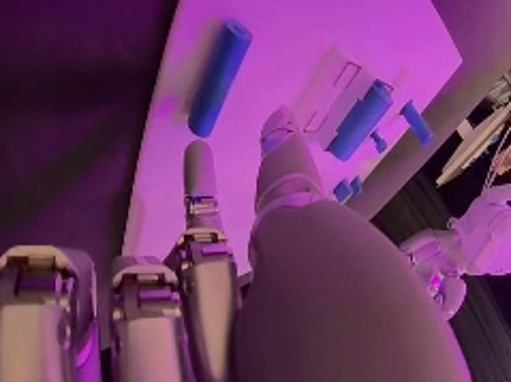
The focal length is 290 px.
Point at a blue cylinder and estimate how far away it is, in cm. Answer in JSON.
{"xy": [221, 75], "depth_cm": 12.0}
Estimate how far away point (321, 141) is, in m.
0.224
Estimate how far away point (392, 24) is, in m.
0.181
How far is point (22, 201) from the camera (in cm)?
12.2
